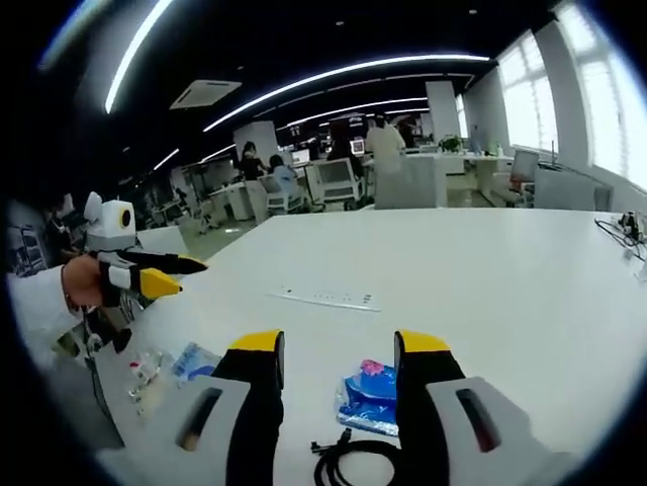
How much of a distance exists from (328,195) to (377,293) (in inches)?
94.52

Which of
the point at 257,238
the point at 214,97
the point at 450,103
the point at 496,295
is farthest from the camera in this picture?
the point at 450,103

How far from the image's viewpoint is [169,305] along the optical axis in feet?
1.700

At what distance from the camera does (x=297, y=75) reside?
312.6cm

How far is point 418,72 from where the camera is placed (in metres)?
3.605

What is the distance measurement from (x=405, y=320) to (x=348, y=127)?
331.7 cm

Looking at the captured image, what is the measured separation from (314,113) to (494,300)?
592.9 centimetres

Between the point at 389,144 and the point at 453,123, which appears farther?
the point at 453,123

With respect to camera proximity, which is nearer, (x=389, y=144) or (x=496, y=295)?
(x=496, y=295)

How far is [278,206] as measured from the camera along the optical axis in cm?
317.8

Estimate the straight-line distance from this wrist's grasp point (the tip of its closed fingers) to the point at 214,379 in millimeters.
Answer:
92

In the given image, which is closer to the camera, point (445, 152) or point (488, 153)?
point (488, 153)

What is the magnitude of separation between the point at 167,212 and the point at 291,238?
17.068 ft

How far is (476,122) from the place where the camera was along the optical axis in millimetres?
4051

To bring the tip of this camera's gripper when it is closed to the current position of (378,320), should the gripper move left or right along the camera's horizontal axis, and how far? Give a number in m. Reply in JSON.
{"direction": "right", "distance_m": 0.072}

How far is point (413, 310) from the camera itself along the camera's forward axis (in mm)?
380

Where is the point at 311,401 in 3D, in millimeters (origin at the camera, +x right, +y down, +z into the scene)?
(-34, 243, 245)

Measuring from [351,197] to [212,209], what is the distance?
361.3 centimetres

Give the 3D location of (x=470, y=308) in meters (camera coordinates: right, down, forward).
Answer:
(0.264, 0.140, 0.339)

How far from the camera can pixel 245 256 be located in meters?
0.767

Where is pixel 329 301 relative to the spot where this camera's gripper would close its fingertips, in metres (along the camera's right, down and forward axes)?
(-0.024, 0.089, 0.333)

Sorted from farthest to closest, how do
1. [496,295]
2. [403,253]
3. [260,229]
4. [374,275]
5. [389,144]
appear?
1. [389,144]
2. [260,229]
3. [403,253]
4. [374,275]
5. [496,295]

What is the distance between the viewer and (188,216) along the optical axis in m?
4.264

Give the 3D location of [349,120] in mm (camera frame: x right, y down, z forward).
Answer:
(228, -1842, 3059)

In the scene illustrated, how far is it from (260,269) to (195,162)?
18.271 ft

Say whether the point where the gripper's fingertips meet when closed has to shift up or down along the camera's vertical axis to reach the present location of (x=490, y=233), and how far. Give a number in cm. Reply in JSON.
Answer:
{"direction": "up", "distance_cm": 6.5}

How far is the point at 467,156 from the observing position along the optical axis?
256.7 centimetres
